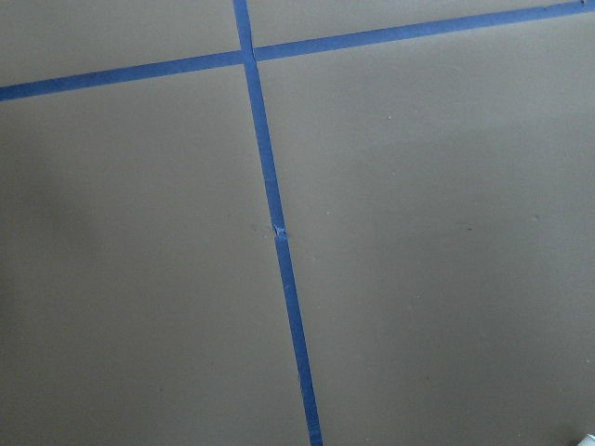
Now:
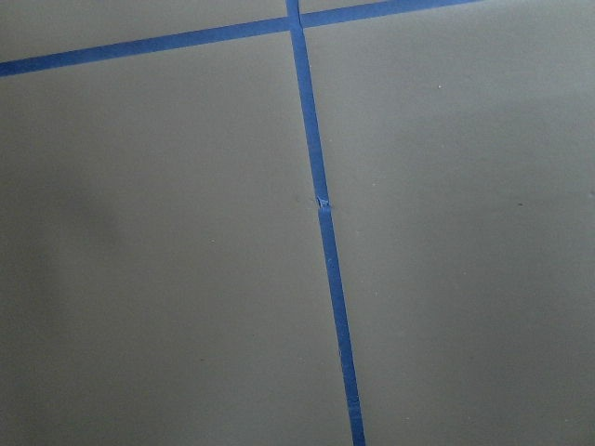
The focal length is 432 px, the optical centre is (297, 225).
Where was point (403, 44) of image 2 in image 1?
[353, 76]
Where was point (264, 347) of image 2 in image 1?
[224, 375]
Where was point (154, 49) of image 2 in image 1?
[108, 82]
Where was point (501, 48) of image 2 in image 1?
[447, 81]
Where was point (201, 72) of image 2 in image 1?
[156, 105]
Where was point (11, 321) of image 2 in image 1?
out of view
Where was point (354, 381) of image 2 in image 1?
[314, 405]
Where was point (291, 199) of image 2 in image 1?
[248, 227]
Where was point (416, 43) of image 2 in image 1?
[366, 76]
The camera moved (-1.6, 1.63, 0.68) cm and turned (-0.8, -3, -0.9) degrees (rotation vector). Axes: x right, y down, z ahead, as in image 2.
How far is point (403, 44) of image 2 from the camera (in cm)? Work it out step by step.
In image 1: (353, 76)
Lens distortion: small
Without the rotation = (353, 76) rotated by (0.8, 3, 0.9) degrees = (379, 69)
Parallax in y = 69 - 44 = 25 px
Pixels from centre = 69 - 225 = -156 px
Depth = (focal length × move down - pixels from centre × move ahead) / parallax = (432 × 1.63 - (-156) × 0.68) / 25 = (704.16 - (-106.08)) / 25 = 810.24 / 25 = 32.4 cm
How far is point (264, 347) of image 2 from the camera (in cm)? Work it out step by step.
In image 1: (224, 375)
Lens distortion: small
Without the rotation = (224, 375) rotated by (0.8, 3, 0.9) degrees = (245, 366)
Parallax in x = 245 - 264 = -19 px
Pixels from centre = 245 - 297 = -52 px
Depth = (focal length × move right - pixels from centre × move ahead) / parallax = (432 × (-1.6) - (-52) × 0.68) / (-19) = (-691.2 - (-35.36)) / (-19) = -655.84 / (-19) = 34.5 cm
